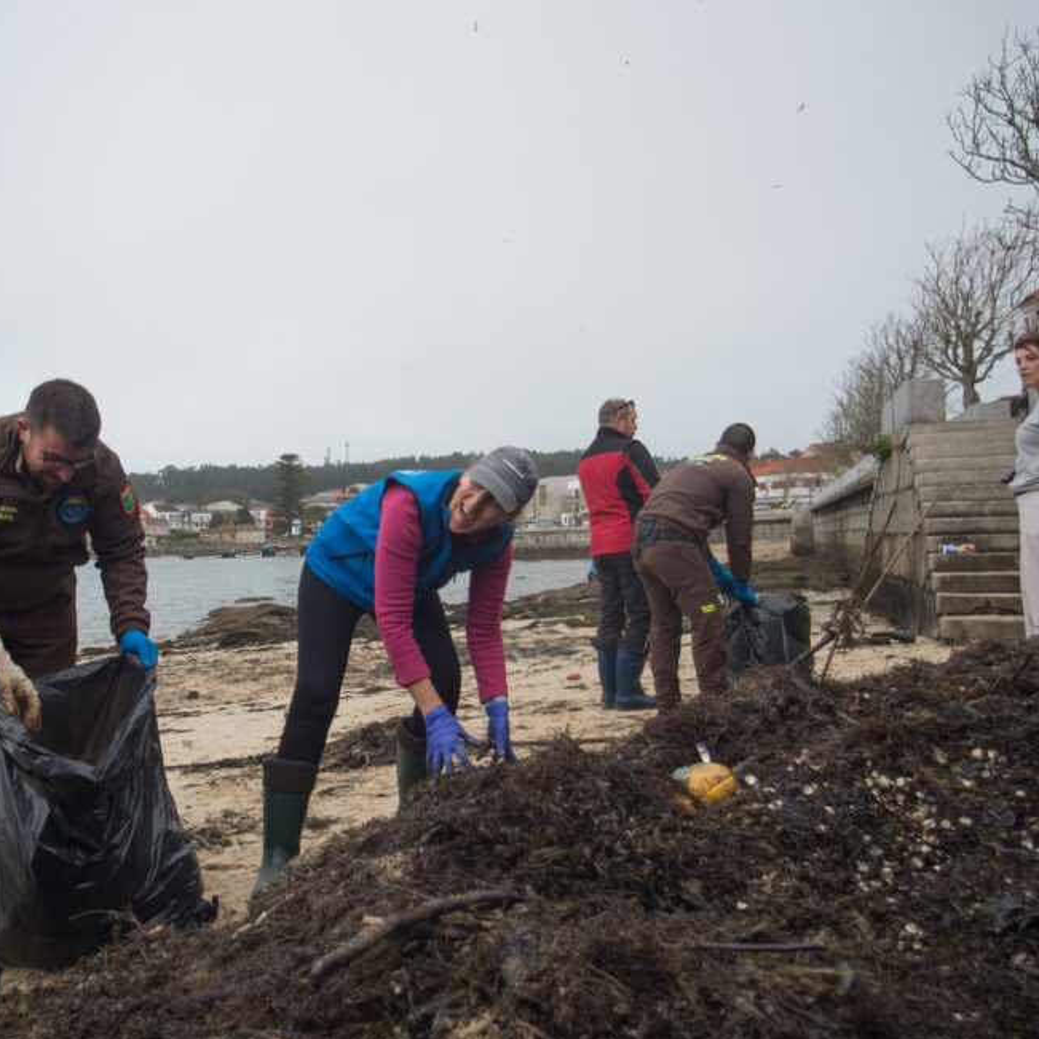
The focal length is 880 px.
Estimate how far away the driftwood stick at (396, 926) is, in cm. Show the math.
Edge pixels: (307, 971), (517, 890)
Physical size ≈ 39.2 cm
Size in the image = √((517 − 307)² + (971 − 890)²) = 225 px
Distance = focal length × physical size ÷ size in the image = 880 × 39.2 ÷ 225 = 153.3 cm
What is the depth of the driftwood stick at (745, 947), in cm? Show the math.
Edge pixels: (681, 946), (826, 948)
Physical size ≈ 24.0 cm
Size in the image = √((826 − 681)² + (948 − 946)²) = 145 px
Distance = focal length × physical size ÷ size in the image = 880 × 24.0 ÷ 145 = 145.7 cm
